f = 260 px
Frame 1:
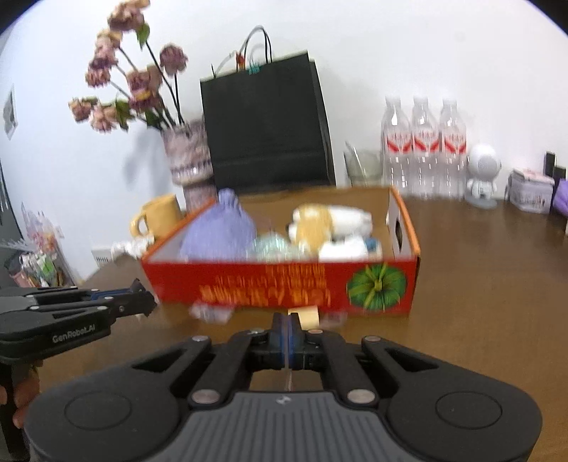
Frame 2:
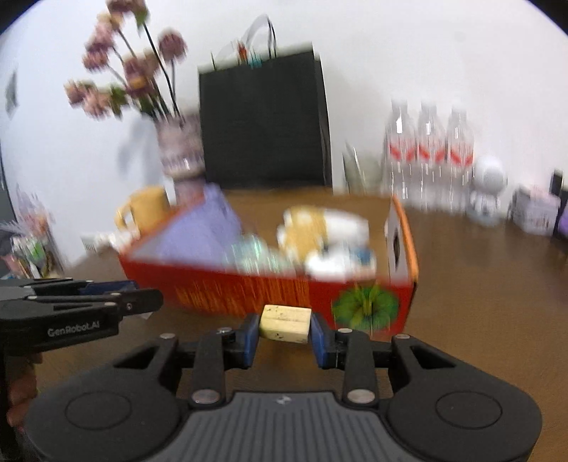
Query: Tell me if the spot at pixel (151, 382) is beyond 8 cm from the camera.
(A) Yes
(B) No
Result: B
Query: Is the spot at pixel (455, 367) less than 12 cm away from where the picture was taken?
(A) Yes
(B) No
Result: A
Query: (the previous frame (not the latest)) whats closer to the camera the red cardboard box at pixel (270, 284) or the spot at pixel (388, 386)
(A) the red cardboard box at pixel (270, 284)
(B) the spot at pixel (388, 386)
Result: B
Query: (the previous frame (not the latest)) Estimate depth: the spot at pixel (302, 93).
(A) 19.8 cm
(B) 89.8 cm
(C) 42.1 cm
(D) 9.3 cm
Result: C
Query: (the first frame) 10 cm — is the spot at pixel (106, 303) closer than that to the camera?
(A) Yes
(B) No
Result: B
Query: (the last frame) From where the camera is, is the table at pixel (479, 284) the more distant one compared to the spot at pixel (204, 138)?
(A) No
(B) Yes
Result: A
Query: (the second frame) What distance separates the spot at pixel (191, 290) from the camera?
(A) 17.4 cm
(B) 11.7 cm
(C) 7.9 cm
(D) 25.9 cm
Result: D
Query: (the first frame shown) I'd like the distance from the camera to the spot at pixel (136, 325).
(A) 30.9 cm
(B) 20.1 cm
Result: A
